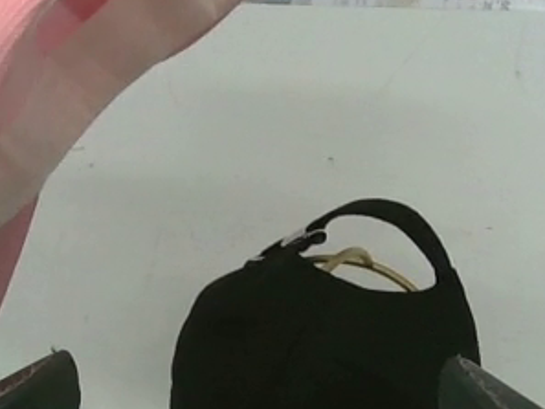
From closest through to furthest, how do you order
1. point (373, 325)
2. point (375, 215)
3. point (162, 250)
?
point (373, 325) → point (375, 215) → point (162, 250)

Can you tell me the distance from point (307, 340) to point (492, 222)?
0.311 meters

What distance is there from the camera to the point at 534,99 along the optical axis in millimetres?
611

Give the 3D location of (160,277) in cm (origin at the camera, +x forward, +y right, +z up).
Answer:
(64.3, -10.0, -6.6)

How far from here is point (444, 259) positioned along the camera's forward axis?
0.348 m

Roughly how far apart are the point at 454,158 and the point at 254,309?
1.092 feet

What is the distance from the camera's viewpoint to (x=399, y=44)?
68.3cm

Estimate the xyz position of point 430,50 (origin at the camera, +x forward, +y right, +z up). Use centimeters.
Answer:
(66.8, 14.3, 13.8)

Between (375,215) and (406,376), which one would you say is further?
(375,215)

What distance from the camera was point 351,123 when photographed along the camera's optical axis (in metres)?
0.657

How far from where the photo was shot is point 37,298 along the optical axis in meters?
0.675

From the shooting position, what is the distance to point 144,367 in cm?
60.5

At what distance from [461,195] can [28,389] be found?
510 mm

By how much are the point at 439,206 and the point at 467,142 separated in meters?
0.064

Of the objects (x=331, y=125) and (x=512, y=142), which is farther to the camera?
(x=331, y=125)

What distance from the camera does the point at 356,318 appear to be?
1.020 feet

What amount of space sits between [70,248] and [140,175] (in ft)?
0.318

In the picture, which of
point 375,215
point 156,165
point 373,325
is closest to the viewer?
point 373,325

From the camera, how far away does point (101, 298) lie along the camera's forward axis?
65.3 centimetres

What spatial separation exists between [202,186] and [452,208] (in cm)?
23.0

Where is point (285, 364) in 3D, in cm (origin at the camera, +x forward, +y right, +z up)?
(30.6, 0.6, -6.9)

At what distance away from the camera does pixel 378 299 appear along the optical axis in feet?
1.038

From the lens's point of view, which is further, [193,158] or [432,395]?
[193,158]
